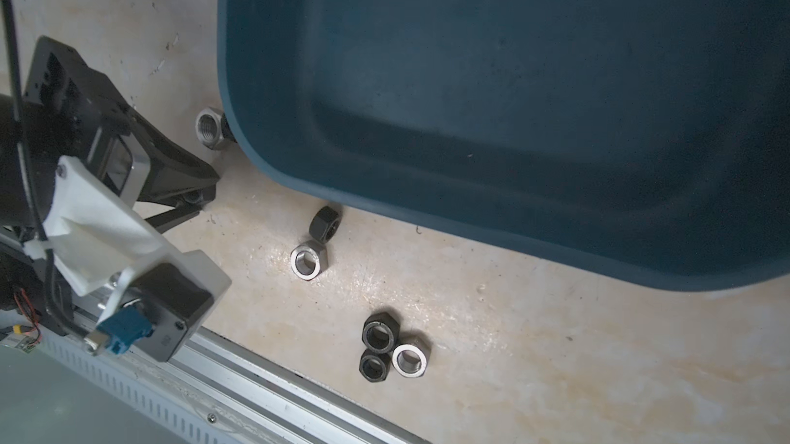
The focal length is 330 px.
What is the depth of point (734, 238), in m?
0.123
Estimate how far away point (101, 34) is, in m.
0.260
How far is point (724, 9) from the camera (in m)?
0.138
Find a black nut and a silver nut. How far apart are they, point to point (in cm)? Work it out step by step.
Black nut: pixel (381, 328), depth: about 23.6 cm
Silver nut: pixel (307, 257), depth: about 24.4 cm
Difference across the image: about 7.3 cm
Depth difference = 24.4 - 23.6 = 0.8 cm
Straight-line distance = sqrt(difference across the image^2 + depth difference^2) = sqrt(7.3^2 + 0.8^2) = 7.3 cm
